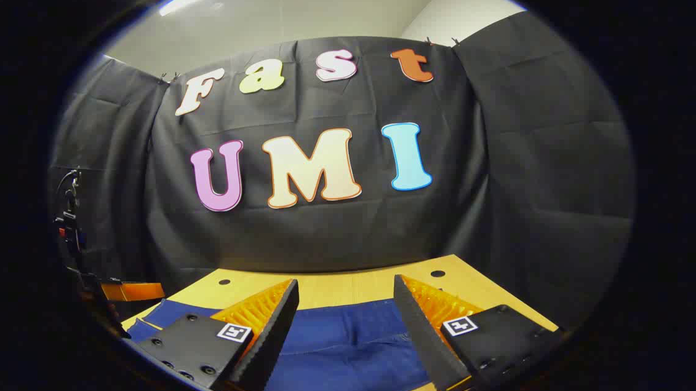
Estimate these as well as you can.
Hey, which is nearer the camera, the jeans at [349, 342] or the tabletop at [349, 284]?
the jeans

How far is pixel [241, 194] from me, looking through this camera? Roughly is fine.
~26 inches

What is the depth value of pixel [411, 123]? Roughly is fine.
~26 inches

